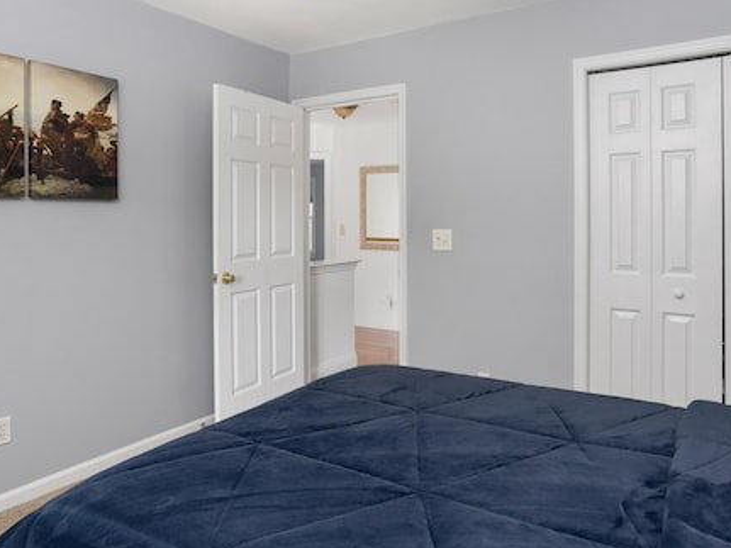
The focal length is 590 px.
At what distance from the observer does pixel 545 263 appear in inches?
124

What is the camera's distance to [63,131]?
2722 millimetres

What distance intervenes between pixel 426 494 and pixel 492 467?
20 centimetres

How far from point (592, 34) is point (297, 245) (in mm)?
2080

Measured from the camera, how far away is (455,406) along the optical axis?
1.74 meters

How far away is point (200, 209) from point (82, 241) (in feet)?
2.49

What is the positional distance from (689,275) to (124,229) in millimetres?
2814

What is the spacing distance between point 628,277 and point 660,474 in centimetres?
192

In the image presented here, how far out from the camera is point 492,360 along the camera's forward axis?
334 cm

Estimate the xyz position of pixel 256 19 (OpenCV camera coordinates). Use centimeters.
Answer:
(-62, -145, 334)

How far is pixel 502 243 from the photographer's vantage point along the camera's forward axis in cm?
327

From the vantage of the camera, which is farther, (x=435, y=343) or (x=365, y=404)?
(x=435, y=343)

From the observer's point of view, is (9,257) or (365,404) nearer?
(365,404)

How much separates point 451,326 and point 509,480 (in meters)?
2.26

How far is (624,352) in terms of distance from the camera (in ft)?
9.86

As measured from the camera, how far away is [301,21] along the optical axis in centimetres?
337

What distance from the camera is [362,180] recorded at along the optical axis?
22.7 ft

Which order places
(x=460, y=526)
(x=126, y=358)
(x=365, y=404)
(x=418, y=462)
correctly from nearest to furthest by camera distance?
(x=460, y=526), (x=418, y=462), (x=365, y=404), (x=126, y=358)

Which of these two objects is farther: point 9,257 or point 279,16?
point 279,16

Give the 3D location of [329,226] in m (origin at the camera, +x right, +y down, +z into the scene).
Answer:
(-0.43, -0.58, 7.18)

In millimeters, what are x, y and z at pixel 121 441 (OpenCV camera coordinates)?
(-1266, 870, 3081)

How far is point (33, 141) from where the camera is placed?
2601mm

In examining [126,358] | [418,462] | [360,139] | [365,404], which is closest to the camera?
[418,462]
